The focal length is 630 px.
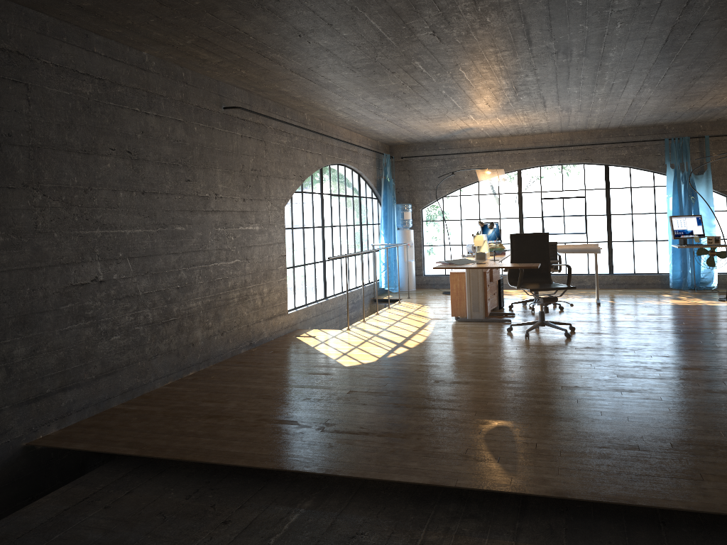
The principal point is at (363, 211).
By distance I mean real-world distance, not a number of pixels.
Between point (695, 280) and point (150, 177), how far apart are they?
8147 millimetres

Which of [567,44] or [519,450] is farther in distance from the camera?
[567,44]

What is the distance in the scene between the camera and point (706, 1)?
400 cm

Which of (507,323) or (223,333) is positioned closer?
(223,333)

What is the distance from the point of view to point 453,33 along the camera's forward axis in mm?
4493

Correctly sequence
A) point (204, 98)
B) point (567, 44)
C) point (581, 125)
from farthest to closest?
point (581, 125), point (204, 98), point (567, 44)

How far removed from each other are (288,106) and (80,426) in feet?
13.6

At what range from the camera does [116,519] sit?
2756 mm

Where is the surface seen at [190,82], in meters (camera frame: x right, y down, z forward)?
(-1.45, -1.08, 5.25)

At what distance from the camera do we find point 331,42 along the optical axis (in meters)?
4.61

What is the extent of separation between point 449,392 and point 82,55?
332cm

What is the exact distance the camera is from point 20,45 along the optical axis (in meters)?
3.62

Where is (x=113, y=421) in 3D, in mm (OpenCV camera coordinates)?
(-1553, 1309, 3901)

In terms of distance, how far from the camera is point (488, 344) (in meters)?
5.86

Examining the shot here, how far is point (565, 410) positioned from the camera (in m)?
3.81

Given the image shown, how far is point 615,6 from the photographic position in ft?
13.2

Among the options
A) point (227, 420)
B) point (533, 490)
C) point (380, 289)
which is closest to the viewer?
point (533, 490)

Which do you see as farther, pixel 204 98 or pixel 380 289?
pixel 380 289

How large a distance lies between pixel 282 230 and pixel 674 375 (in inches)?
158

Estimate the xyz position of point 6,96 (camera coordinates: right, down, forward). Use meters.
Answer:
(-2.00, -0.65, 3.52)

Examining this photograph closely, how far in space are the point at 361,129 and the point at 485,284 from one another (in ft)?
10.1

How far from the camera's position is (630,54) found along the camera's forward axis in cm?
525

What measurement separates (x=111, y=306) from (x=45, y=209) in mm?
847
